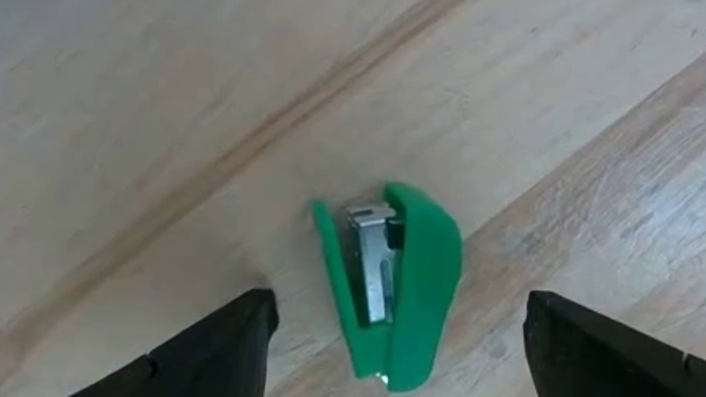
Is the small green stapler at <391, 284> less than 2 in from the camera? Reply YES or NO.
NO.
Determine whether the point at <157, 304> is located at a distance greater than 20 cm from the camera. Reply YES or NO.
NO.
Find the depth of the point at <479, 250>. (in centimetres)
10.8 cm.
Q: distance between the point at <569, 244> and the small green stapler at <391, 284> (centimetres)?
4.4 cm.
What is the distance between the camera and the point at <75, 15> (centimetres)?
8.1 cm.
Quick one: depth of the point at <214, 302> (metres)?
0.099 m.
